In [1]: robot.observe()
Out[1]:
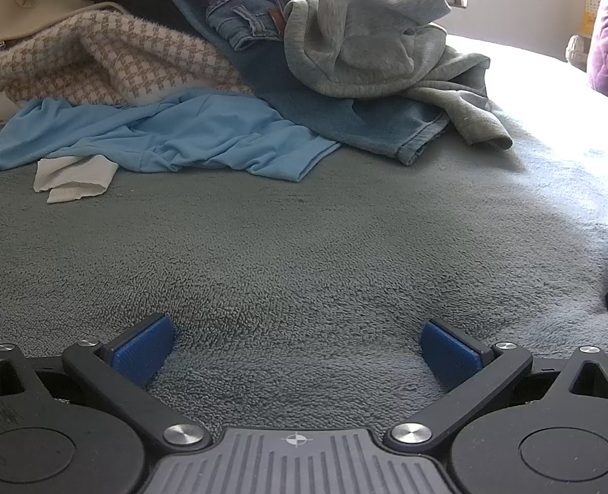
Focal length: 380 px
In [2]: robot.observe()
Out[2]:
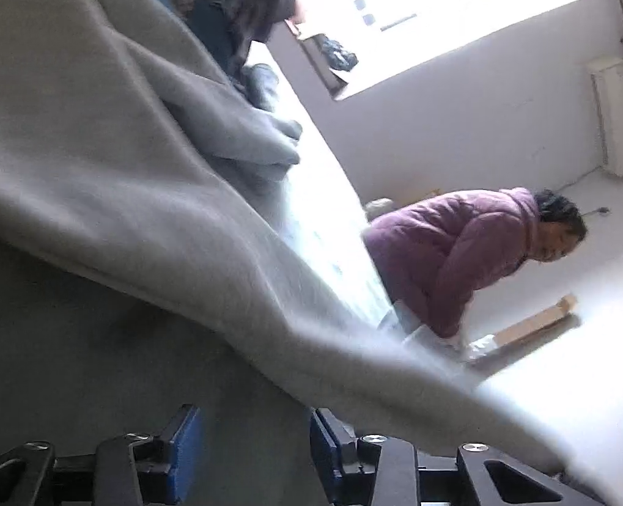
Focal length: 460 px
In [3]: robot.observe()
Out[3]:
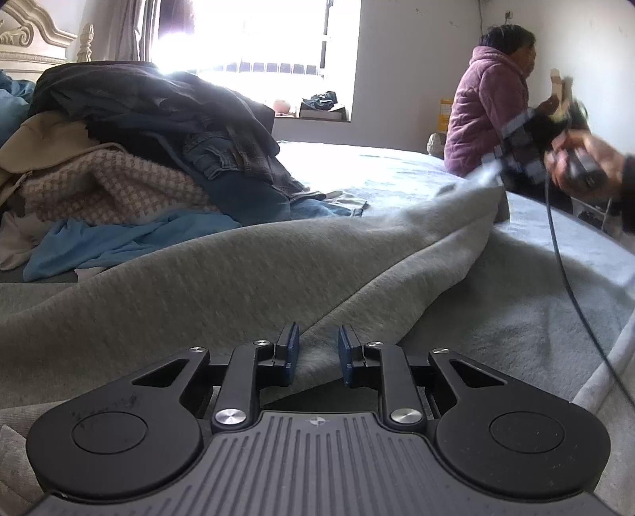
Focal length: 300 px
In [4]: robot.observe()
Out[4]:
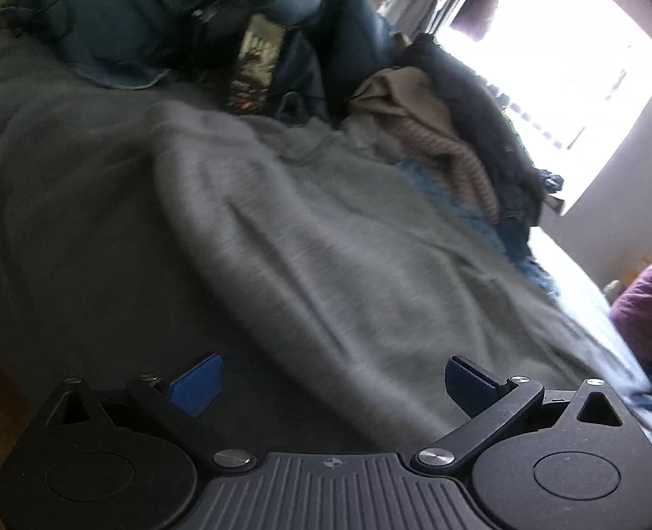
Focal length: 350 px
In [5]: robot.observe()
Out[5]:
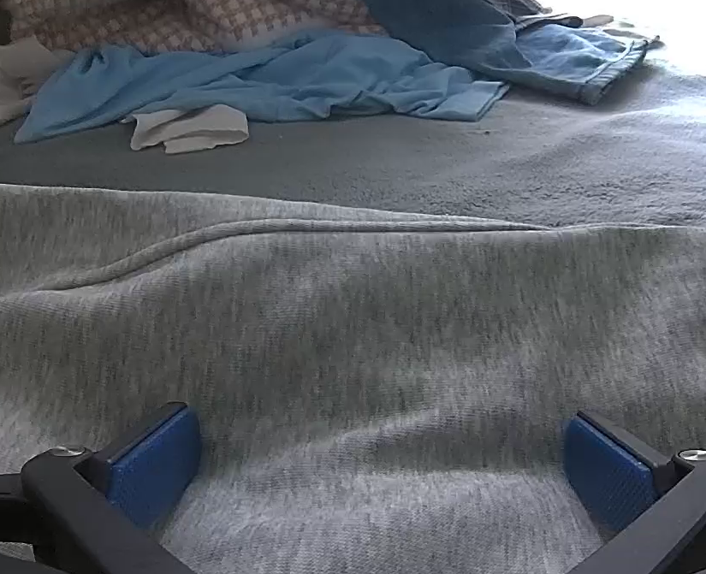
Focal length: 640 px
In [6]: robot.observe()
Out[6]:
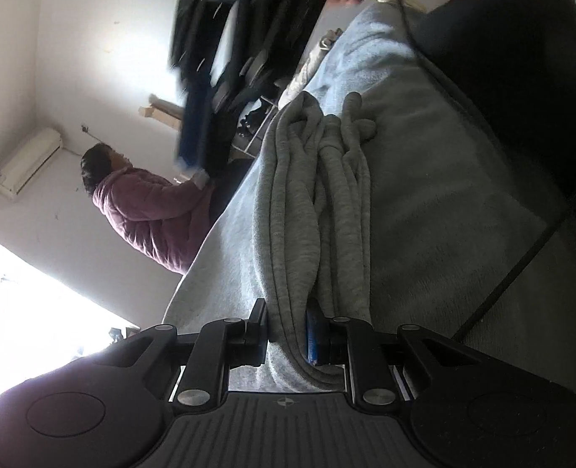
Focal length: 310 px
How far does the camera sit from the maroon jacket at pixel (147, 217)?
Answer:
Looks like 1170mm.
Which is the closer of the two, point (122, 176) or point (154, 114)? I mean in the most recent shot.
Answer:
It's point (122, 176).
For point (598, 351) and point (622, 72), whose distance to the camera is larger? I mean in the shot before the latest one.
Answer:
It's point (622, 72).
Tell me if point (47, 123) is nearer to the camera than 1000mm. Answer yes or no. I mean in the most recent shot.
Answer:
No.
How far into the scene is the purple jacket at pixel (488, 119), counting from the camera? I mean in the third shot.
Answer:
It's about 871mm away.
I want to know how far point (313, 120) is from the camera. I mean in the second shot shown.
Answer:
I'd say 2399mm.
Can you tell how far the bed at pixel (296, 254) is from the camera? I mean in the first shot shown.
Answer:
I'd say 181mm.
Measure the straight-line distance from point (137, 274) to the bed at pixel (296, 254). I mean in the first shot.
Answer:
Somewhere around 76mm.
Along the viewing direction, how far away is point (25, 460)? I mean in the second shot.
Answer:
76mm or so.
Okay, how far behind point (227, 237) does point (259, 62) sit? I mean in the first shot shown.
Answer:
133mm.
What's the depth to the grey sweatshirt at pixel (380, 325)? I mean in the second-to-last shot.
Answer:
The depth is 163mm.
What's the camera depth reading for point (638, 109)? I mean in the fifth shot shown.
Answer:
About 346mm from the camera.
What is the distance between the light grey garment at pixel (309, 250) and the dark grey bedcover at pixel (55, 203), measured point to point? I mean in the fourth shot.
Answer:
roughly 164mm
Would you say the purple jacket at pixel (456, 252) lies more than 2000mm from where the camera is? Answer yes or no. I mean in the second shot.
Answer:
No.
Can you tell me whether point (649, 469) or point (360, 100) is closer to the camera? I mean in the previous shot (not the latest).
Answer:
Point (649, 469) is the nearer one.
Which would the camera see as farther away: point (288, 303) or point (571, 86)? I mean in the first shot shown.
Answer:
I think point (571, 86).
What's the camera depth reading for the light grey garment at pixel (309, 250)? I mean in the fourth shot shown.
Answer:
Approximately 207mm.
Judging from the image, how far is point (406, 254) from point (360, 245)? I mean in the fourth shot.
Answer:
Close to 60mm.
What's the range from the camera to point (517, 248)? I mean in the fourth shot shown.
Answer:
It's 623mm away.
